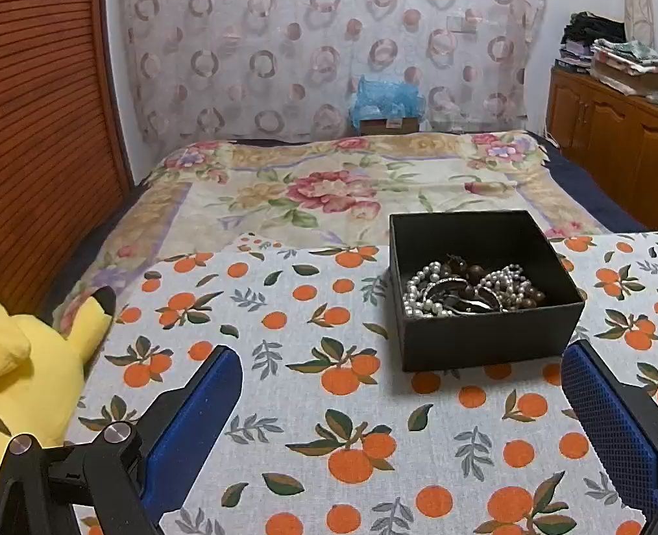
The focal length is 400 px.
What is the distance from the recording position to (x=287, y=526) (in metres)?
0.196

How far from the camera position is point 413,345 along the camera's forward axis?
25.6 cm

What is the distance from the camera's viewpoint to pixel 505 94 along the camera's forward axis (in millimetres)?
1883

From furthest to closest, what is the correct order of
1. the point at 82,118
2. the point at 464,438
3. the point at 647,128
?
the point at 647,128, the point at 82,118, the point at 464,438

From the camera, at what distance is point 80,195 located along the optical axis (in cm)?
95.0

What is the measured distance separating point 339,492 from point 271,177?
1.155 meters

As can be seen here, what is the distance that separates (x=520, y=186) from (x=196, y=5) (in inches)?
70.30

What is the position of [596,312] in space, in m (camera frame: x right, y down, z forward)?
(0.232, 0.045, 0.292)

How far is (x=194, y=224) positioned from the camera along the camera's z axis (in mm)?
992

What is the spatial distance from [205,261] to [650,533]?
41.1 cm

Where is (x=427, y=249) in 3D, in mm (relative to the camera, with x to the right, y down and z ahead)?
(89, -16, 351)

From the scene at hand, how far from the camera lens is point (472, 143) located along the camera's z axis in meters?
1.361

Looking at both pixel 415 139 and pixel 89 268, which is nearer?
pixel 89 268

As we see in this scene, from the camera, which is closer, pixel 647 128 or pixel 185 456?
pixel 185 456

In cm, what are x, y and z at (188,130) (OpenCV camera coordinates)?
(-81.6, -74.2, 206.0)

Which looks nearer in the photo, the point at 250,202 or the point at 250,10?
the point at 250,202

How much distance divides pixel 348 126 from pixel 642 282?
195.3cm

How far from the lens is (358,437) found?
9.48 inches

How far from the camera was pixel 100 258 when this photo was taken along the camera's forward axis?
81.4 cm

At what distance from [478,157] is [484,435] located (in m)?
1.248

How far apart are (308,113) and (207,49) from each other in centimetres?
66.8

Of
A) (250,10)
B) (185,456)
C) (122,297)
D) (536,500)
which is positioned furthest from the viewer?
(250,10)

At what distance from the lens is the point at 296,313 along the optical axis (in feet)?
1.103
